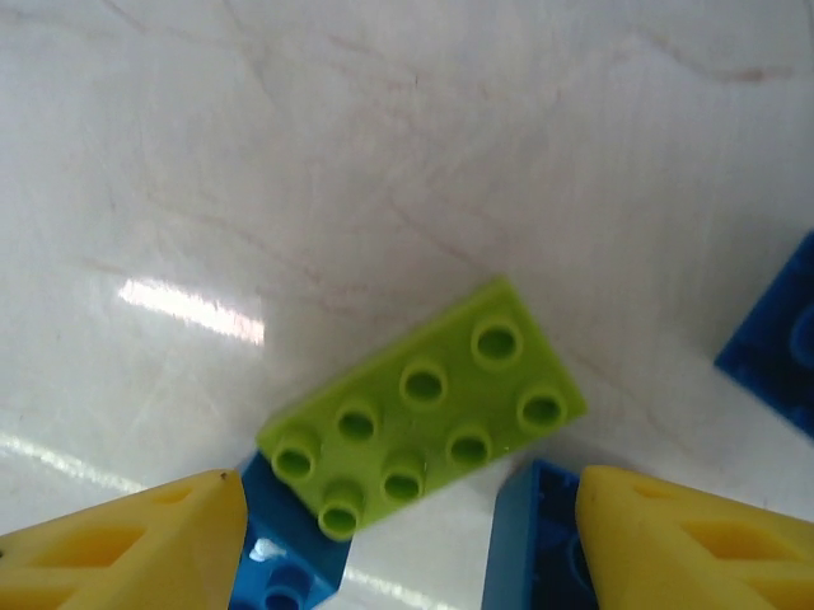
- Must the jaws be moved left so they line up with the blue lego at (286,575)?
- yep
- Distance between end-effector fingertips and the lime green eight-stud lego at (421,408) (inches)?
- roughly 0.6in
- From the camera, how far is the blue lego at (286,575) (inches)?
- roughly 4.1in
